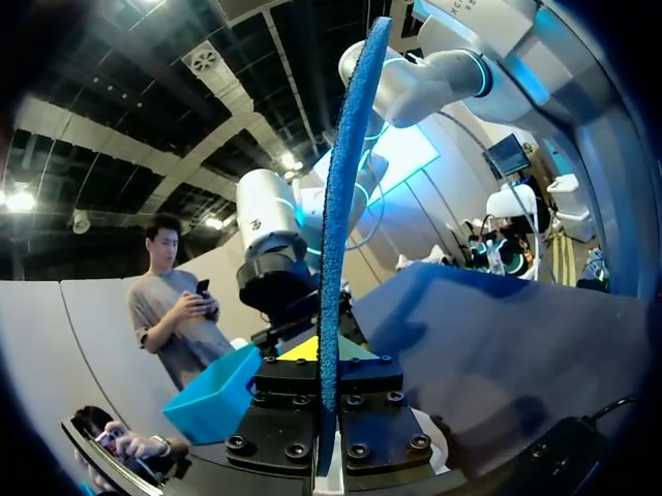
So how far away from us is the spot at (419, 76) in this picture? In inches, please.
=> Approximately 9.6 inches.
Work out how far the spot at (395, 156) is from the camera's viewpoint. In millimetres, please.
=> Approximately 1645 millimetres.
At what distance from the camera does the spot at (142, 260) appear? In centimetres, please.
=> It's about 371.2 centimetres away.
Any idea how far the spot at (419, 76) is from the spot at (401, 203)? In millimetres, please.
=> 1907 millimetres
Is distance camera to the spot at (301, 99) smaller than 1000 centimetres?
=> Yes.
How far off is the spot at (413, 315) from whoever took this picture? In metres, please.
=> About 0.527 metres.
